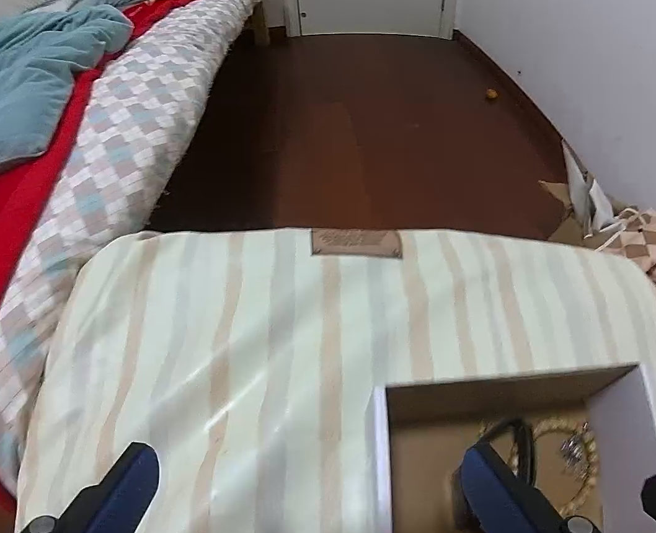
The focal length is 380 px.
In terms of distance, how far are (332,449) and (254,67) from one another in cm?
176.0

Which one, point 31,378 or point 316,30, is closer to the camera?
point 31,378

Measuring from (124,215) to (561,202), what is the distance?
0.831m

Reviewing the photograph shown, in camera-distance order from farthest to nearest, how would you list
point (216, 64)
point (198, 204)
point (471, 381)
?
point (198, 204) → point (216, 64) → point (471, 381)

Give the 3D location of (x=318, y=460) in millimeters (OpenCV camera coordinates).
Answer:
(-5, 117, 209)

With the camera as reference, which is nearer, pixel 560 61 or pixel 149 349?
pixel 149 349

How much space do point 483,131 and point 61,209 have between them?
4.283 feet

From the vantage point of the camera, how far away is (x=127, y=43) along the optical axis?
64.0cm

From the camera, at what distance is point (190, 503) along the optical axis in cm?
18.6

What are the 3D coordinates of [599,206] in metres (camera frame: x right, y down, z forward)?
(0.610, -0.165, 0.695)

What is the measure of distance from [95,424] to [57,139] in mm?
387

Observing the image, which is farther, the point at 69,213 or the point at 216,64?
the point at 216,64

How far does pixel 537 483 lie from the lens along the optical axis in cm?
19.4

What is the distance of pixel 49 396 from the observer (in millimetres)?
230

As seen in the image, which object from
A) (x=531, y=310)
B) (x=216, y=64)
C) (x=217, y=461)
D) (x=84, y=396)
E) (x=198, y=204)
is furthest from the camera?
(x=198, y=204)

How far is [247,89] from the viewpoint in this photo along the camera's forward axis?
1.434m

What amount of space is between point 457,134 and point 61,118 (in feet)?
3.812

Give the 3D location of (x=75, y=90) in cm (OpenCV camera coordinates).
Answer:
(-38.2, -29.9, 45.7)

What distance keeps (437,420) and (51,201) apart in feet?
1.423

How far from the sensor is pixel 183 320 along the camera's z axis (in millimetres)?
272

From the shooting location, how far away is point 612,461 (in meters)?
0.181

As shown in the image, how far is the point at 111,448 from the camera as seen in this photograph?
0.207m

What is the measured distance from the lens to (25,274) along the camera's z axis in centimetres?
27.3
